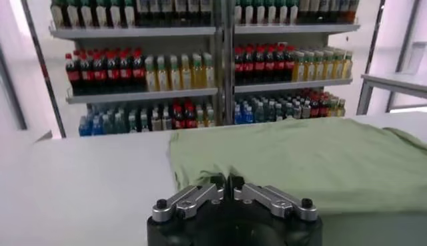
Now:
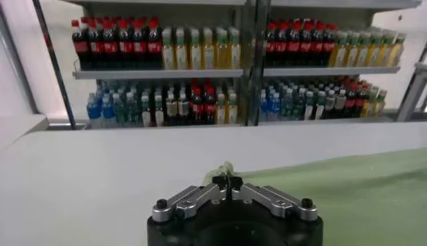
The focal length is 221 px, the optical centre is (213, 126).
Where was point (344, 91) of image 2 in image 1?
[308, 101]
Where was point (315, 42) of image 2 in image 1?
[277, 61]
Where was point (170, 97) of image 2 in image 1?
[154, 116]
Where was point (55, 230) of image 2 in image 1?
[68, 191]
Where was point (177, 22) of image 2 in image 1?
[158, 51]
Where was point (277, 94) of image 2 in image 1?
[250, 108]
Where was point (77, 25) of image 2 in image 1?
[70, 57]
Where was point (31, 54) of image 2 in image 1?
[25, 85]
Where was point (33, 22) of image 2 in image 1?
[27, 56]
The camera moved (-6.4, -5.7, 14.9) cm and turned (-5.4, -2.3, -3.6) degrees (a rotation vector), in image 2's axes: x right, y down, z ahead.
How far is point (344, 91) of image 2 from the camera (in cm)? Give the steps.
Same point in image 1: (308, 101)
Lens distortion: small
Without the rotation = (308, 101) rotated by (5.4, 2.3, 3.6) degrees = (322, 85)
Parallax in x = 322 - 344 = -22 px
Pixels from centre = 322 - 213 = 109 px
Depth = (focal length * move right - pixels from centre * move ahead) / parallax = (221 * (-6.4) - 109 * 14.9) / (-22) = (-1414.4 - 1624.1) / (-22) = -3038.5 / (-22) = 138.1 cm
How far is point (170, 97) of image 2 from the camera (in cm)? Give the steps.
Same point in image 1: (154, 116)
Lens distortion: small
Without the rotation = (154, 116) rotated by (5.4, 2.3, 3.6) degrees = (164, 92)
Parallax in x = 164 - 170 = -6 px, too small to triangulate
Depth ~ 125.1 cm
